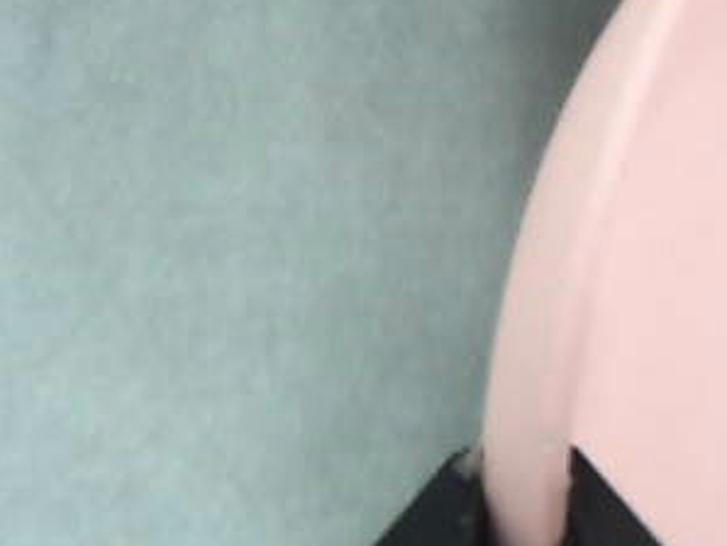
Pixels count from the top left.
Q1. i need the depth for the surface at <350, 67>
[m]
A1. 0.299

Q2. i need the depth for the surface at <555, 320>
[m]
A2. 0.105

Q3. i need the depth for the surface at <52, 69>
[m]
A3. 0.319

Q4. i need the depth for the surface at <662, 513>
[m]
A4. 0.153

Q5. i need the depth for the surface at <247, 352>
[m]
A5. 0.305

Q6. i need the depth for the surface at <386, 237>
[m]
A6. 0.296

